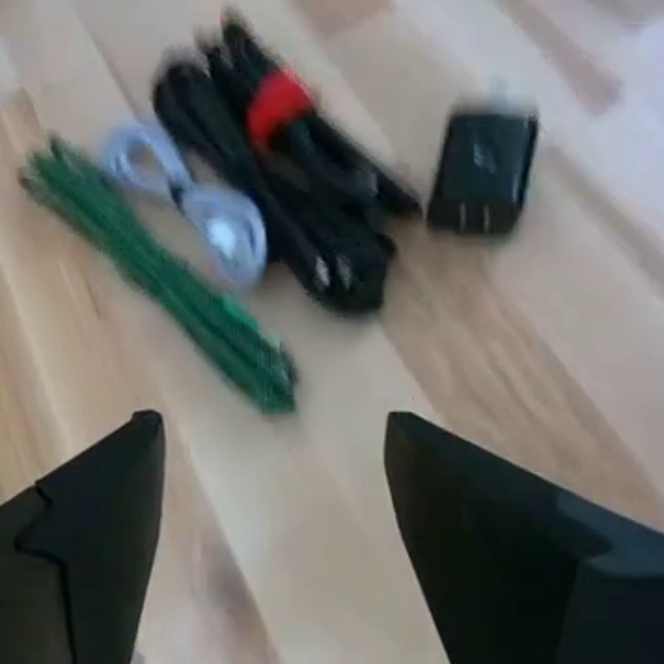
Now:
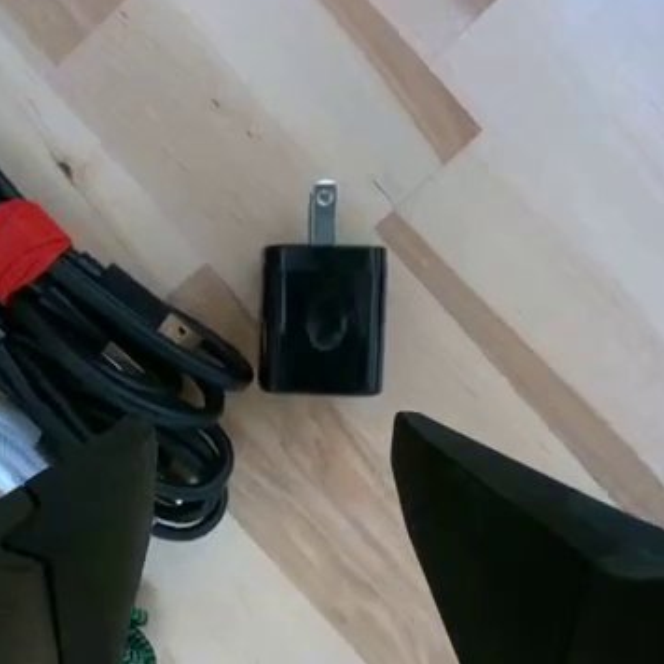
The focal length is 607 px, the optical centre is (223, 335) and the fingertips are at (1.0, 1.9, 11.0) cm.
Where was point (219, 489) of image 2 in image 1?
[373, 291]
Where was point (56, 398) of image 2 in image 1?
[272, 198]
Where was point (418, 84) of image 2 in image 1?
[569, 59]
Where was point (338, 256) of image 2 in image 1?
[501, 122]
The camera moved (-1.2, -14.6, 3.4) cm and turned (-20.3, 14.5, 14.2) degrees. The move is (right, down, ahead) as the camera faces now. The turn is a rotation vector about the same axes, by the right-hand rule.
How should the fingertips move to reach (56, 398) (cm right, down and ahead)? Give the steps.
Same point in image 1: (272, 198)
Lens distortion: small
Corrected for the turn = (272, 198) rotated by (20.3, -14.5, -14.2) degrees = (40, -53)
Disparity in y = -53 − 398 = -451 px
Pixels from centre = -53 − 335 = -388 px
Depth = (focal length × move down − pixels from centre × move ahead) / disparity = (607 × (-14.6) − (-388) × 3.4) / (-451) = (-8862.2 − (-1319.2)) / (-451) = -7543 / (-451) = 16.7 cm
Right of the camera = (x − centre x) × depth / focal length = (56 − 223) × 16.7 / 607 = -4.6 cm
Down from the camera = (y − centre y) × depth / focal length = (398 − 335) × 16.7 / 607 = 1.7 cm
From the fingertips = (right, down, depth) − fingertips = (-4.6, 1.7, 16.7) − (1.0, 1.9, 11.0) = (-5.6, -0.2, 5.7) cm
Between the fingers? no
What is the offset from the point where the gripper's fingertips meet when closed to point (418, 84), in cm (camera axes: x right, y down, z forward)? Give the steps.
Same point in image 1: (569, 59)
Lens distortion: small
Corrected for the turn = (569, 59) rotated by (20.3, -14.5, -14.2) degrees = (338, -293)
Disparity in y = -293 − 84 = -377 px
Pixels from centre = -293 − 335 = -628 px
Depth = (focal length × move down − pixels from centre × move ahead) / disparity = (607 × (-14.6) − (-628) × 3.4) / (-377) = (-8862.2 − (-2135.2)) / (-377) = -6727 / (-377) = 17.8 cm
Right of the camera = (x − centre x) × depth / focal length = (418 − 223) × 17.8 / 607 = 5.7 cm
Down from the camera = (y − centre y) × depth / focal length = (84 − 335) × 17.8 / 607 = -7.4 cm
From the fingertips = (right, down, depth) − fingertips = (5.7, -7.4, 17.8) − (1.0, 1.9, 11.0) = (4.7, -9.3, 6.8) cm
Between the fingers? no
